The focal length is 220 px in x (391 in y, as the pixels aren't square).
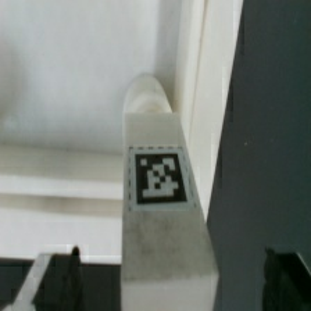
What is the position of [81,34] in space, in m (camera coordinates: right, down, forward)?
(-0.048, -0.042, 0.139)

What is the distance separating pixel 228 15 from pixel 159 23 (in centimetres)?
4.4

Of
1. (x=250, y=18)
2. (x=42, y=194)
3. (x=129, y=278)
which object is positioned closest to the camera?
(x=129, y=278)

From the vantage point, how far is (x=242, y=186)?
0.624 ft

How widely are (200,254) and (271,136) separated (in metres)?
0.139

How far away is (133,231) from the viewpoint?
0.077 meters

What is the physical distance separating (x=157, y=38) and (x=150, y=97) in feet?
0.099

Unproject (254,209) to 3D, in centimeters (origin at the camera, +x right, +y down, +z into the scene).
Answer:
(8.7, 2.8, 19.8)

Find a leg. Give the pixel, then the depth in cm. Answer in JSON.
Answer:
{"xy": [164, 139], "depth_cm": 10.8}

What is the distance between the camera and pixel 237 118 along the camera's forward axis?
17.5 cm

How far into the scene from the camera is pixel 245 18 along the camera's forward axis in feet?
0.516

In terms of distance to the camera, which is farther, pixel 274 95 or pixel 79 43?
pixel 274 95

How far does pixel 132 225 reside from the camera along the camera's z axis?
7.8 centimetres

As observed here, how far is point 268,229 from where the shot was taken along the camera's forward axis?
8.11 inches

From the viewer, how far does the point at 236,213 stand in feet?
0.642

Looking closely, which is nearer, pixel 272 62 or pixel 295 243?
pixel 272 62

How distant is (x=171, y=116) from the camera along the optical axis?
11.9 centimetres
